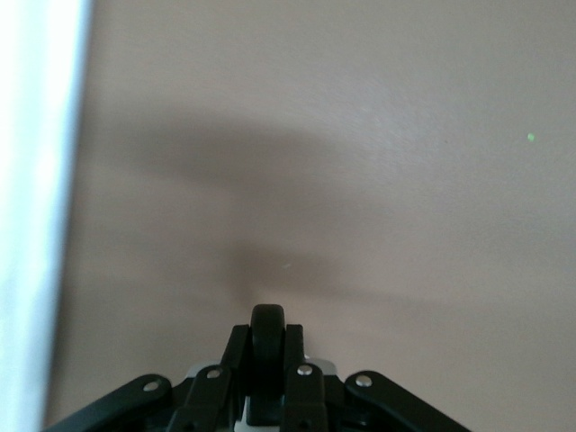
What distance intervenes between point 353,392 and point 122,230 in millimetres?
198

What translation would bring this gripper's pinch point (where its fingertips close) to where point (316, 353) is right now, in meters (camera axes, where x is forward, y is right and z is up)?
(0.092, 0.030, -0.040)

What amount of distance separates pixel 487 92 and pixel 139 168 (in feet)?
0.744

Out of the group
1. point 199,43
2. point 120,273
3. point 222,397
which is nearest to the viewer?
point 222,397

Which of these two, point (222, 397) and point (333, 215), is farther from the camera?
point (333, 215)

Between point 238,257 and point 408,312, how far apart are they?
126mm

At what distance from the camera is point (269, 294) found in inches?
9.72

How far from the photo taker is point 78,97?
223mm

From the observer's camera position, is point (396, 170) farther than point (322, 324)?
No

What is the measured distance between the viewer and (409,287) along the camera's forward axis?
0.241 m

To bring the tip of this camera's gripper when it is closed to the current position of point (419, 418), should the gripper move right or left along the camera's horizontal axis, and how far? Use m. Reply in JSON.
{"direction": "right", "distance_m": 0.045}

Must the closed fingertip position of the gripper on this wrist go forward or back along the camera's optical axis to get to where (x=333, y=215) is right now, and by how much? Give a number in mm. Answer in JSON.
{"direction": "forward", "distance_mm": 69}

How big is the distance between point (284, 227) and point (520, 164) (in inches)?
6.15

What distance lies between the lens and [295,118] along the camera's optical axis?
0.220 meters

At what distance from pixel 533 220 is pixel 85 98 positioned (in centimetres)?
30.2

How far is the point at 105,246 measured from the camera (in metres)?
0.245

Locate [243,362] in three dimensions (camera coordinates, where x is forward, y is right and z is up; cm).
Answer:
(13.4, -1.8, -5.6)

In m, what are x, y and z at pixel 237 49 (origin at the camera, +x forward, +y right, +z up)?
(0.212, -0.033, 0.103)

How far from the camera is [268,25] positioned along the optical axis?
208 mm

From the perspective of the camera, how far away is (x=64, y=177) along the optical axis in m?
0.235

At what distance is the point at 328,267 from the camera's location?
9.47 inches

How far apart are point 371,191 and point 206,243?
11.7cm

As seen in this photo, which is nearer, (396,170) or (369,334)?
(396,170)

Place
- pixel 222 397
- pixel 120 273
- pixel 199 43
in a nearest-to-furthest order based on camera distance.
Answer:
pixel 222 397
pixel 199 43
pixel 120 273

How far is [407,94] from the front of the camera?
0.213 meters

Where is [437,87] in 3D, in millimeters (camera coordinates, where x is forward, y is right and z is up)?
(212, 90, 79)

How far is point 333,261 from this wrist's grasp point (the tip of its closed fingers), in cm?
9.1
